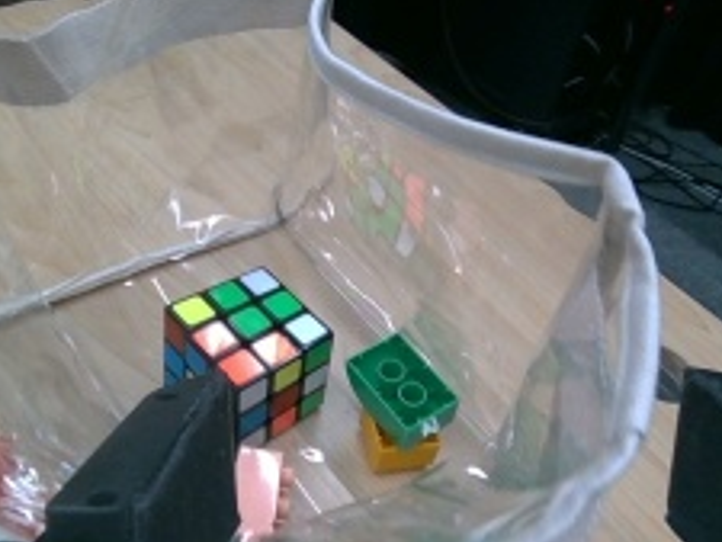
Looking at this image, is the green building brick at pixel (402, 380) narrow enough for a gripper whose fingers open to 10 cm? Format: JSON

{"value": true}

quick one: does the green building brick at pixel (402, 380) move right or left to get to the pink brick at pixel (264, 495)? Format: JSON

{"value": "left"}

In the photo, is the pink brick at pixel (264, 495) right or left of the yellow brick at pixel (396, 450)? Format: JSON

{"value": "left"}

